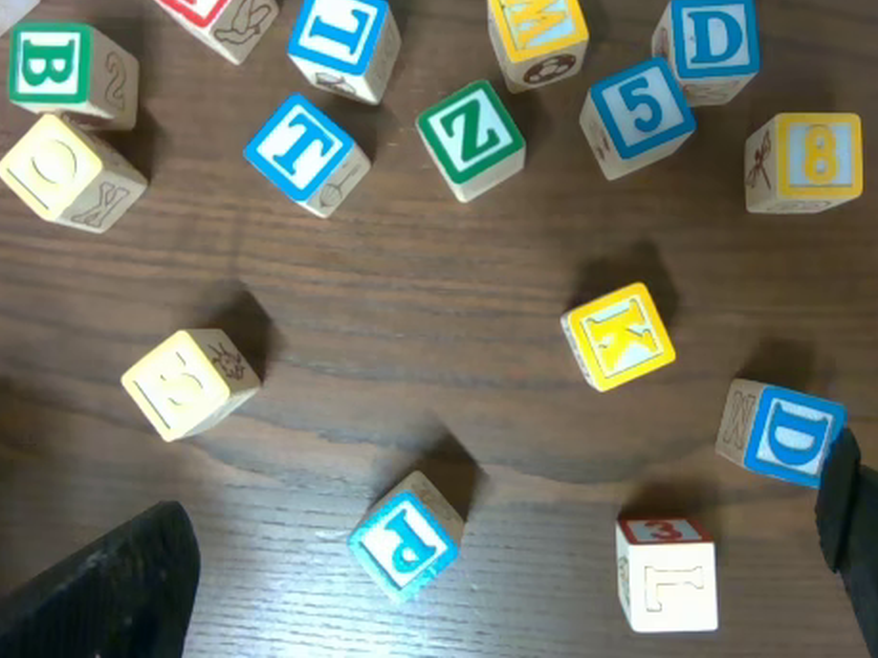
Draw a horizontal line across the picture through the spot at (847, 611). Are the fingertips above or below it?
In the picture, the fingertips are above the spot at (847, 611).
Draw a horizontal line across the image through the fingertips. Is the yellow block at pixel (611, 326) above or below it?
In the image, the yellow block at pixel (611, 326) is above the fingertips.
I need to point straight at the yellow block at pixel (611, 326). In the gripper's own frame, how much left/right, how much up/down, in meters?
Move 0.041 m right and 0.024 m down.
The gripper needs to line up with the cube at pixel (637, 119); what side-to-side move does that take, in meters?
Best guess: 0.050 m right.
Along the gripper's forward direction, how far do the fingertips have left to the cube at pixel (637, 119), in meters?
Approx. 0.156 m.
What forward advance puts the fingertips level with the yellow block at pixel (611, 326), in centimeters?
Estimated 12.4 cm.
